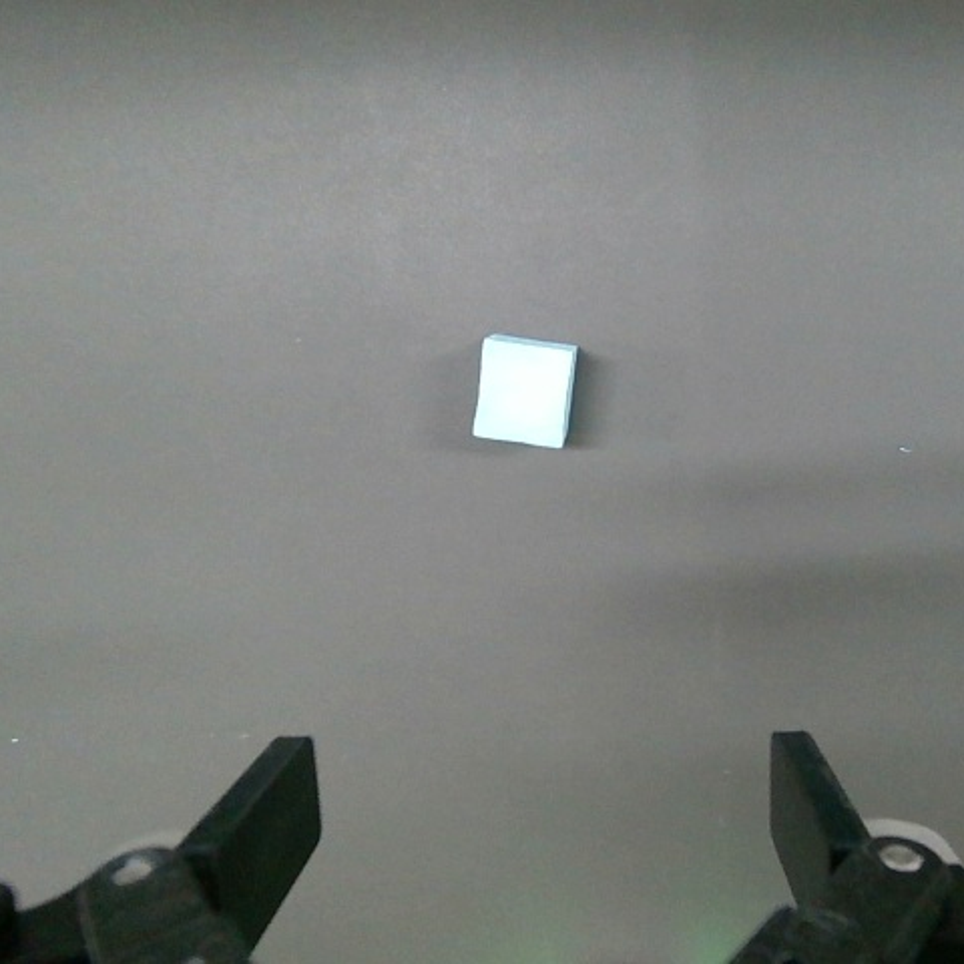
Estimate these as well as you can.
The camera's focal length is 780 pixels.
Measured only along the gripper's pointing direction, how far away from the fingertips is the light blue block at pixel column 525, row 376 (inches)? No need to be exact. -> 13 in
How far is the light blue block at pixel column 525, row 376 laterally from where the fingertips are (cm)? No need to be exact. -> 4 cm to the left
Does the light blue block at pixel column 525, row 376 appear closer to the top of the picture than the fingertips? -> yes
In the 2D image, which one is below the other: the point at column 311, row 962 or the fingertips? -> the point at column 311, row 962
